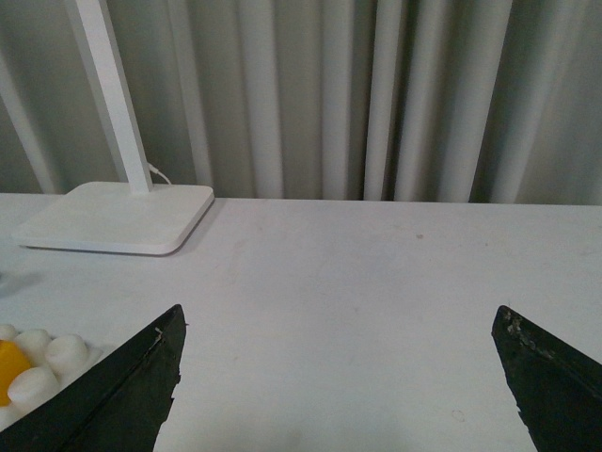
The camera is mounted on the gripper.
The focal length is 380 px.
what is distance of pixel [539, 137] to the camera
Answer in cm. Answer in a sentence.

Pixel [539, 137] appears at a camera distance of 47.7 cm.

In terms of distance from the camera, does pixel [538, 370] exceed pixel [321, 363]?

no

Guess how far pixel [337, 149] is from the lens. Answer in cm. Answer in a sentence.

In this image, the depth of pixel [337, 149] is roughly 52.6 cm.

